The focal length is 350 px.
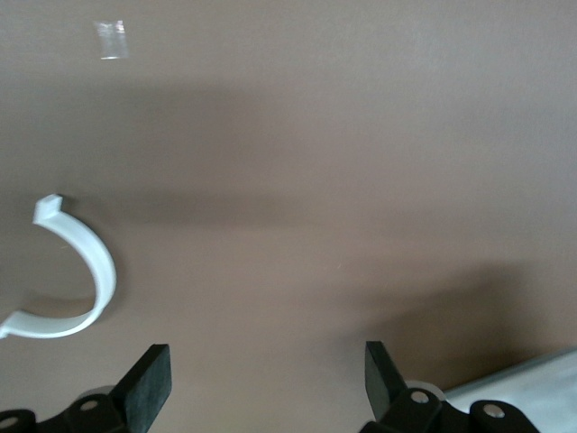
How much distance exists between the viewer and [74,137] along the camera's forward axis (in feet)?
1.115

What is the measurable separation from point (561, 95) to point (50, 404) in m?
0.719

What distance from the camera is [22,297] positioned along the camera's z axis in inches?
16.17

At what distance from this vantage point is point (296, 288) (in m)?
0.415

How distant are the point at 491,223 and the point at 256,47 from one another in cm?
30.9

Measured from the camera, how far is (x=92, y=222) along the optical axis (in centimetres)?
37.6

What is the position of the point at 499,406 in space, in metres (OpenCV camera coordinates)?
(0.058, 0.051, 0.096)

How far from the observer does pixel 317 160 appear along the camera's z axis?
1.163 feet

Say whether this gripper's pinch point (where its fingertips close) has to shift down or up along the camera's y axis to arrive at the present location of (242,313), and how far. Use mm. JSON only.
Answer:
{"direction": "down", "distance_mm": 52}

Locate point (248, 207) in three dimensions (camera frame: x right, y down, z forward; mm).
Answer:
(-46, -13, 374)

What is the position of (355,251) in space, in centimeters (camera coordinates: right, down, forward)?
(7.3, 3.5, 39.7)

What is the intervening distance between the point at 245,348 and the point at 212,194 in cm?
21.2

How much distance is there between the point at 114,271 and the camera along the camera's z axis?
39.9 cm

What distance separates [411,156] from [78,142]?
332 mm

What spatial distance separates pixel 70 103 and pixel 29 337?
1.001 ft

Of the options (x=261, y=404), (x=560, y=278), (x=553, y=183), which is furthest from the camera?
(x=261, y=404)

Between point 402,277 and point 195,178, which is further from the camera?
point 402,277

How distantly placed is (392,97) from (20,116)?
0.356 metres

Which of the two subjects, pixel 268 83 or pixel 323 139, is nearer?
pixel 268 83

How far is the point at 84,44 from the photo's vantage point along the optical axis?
308mm

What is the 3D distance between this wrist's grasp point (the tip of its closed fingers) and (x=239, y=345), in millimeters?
307

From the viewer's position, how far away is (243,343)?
44.7 cm

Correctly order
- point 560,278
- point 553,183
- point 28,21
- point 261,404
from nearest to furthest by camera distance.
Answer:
point 28,21 < point 553,183 < point 560,278 < point 261,404

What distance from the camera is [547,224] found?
38.9cm

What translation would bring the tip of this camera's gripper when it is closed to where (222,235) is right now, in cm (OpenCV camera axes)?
(-6.6, -4.5, 22.1)

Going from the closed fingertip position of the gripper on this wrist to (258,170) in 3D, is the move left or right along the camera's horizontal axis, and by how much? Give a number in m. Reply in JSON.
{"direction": "left", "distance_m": 0.023}

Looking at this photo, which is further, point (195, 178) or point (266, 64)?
point (195, 178)
